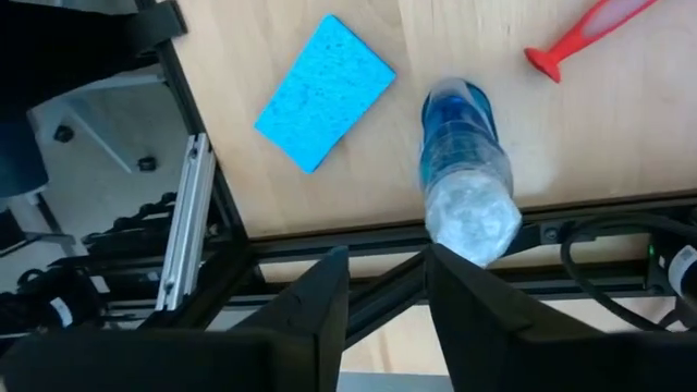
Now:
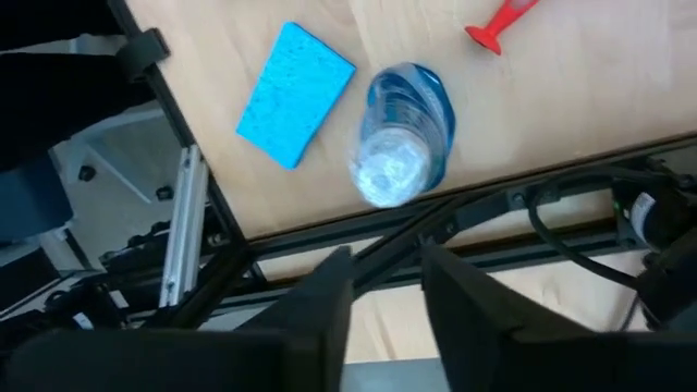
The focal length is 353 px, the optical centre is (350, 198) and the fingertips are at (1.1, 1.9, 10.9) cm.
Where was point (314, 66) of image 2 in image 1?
[351, 67]
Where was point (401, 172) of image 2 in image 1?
[496, 232]
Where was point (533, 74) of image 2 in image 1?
[585, 105]
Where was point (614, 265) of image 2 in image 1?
[637, 310]
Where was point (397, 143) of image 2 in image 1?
[490, 197]
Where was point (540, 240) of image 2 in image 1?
[565, 275]
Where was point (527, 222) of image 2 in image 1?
[555, 257]
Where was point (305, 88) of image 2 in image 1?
[337, 90]
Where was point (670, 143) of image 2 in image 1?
out of view
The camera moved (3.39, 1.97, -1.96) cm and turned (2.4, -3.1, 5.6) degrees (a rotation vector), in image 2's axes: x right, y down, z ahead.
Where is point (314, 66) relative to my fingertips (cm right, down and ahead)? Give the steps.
Same point in image 1: (351, 67)
Lens distortion: small
Corrected for the turn = (351, 67) rotated by (-2.4, 3.1, -5.6) degrees = (358, 83)
Parallax in x = 358 - 314 = 44 px
Pixels from centre = 358 - 350 = 8 px
Depth = (focal length * move right - pixels from centre * move ahead) / parallax = (353 * 3.39 - 8 * (-1.96)) / 44 = (1196.67 - (-15.68)) / 44 = 1212.35 / 44 = 27.6 cm
Right of the camera = (x - centre x) * depth / focal length = (314 - 350) * 27.6 / 353 = -2.8 cm
Down from the camera = (y - centre y) * depth / focal length = (66 - 198) * 27.6 / 353 = -10.3 cm
From the fingertips = (right, down, depth) - fingertips = (-2.8, -10.3, 27.6) - (1.1, 1.9, 10.9) = (-3.9, -12.2, 16.7) cm
Would closing now pinch that exact spot? no
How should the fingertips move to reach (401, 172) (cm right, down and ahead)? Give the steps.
Same point in image 1: (496, 232)
Lens distortion: small
Corrected for the turn = (496, 232) rotated by (-2.4, 3.1, -5.6) degrees = (523, 232)
Parallax in x = 523 - 401 = 122 px
Pixels from centre = 523 - 350 = 173 px
Depth = (focal length * move right - pixels from centre * move ahead) / parallax = (353 * 3.39 - 173 * (-1.96)) / 122 = (1196.67 - (-339.08)) / 122 = 1535.75 / 122 = 12.6 cm
Right of the camera = (x - centre x) * depth / focal length = (401 - 350) * 12.6 / 353 = 1.8 cm
Down from the camera = (y - centre y) * depth / focal length = (172 - 198) * 12.6 / 353 = -0.9 cm
From the fingertips = (right, down, depth) - fingertips = (1.8, -0.9, 12.6) - (1.1, 1.9, 10.9) = (0.7, -2.8, 1.7) cm
Would closing now pinch that exact spot? no
